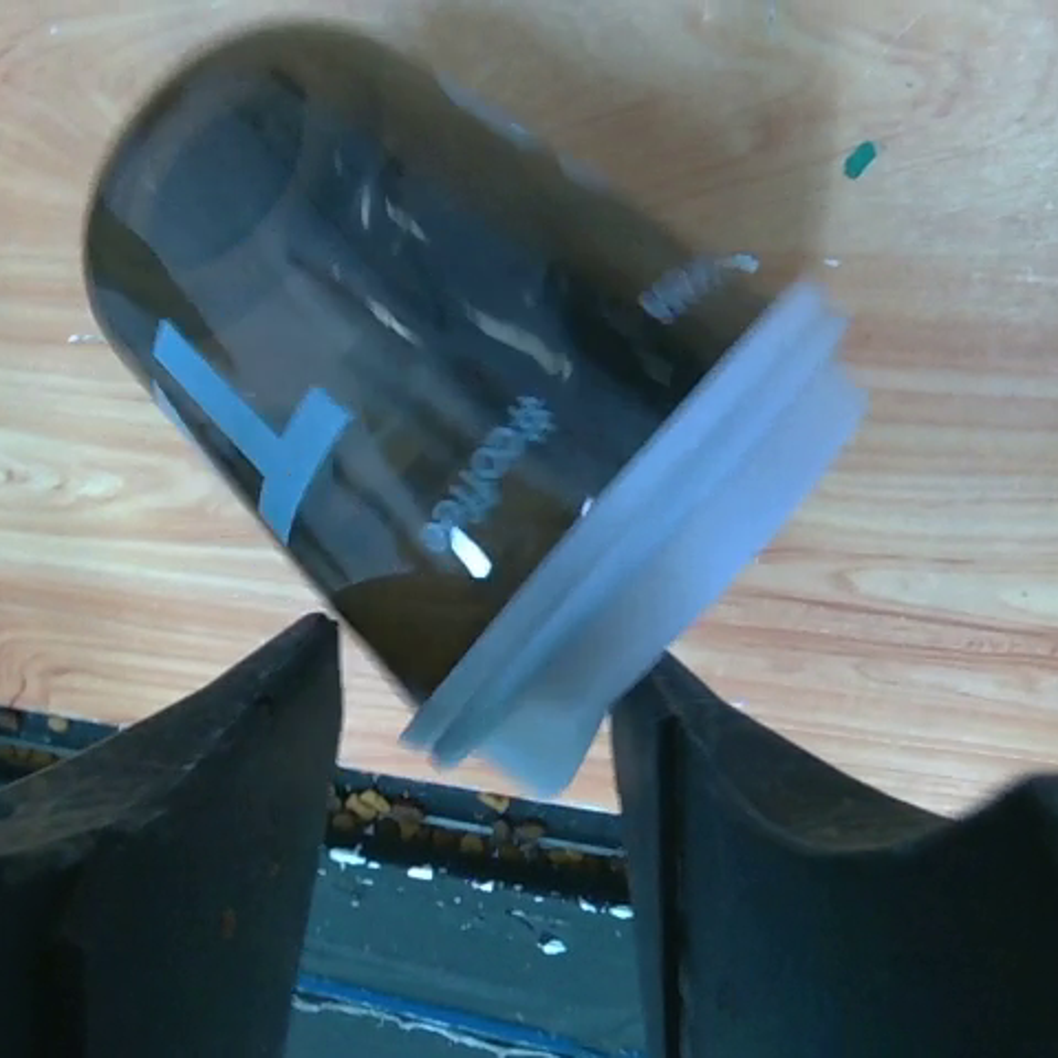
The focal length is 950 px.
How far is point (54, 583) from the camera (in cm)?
25.7
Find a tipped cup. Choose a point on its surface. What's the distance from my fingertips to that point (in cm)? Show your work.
Where the fingertips would meet: pixel (472, 638), depth ≈ 14.9 cm
Tipped cup: pixel (402, 422), depth ≈ 11.0 cm
Forward = object depth − fingertip depth = 11.0 − 14.9 = -3.9 cm
Right of the fingertips ≈ -0.7 cm
Down from the fingertips ≈ -3.0 cm
Straight-line distance = √(forward² + right² + down²) = √((-3.9)² + (-0.7)² + (-3.0)²) = 5.0 cm
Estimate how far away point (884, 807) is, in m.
0.08
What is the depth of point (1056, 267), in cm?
15.5
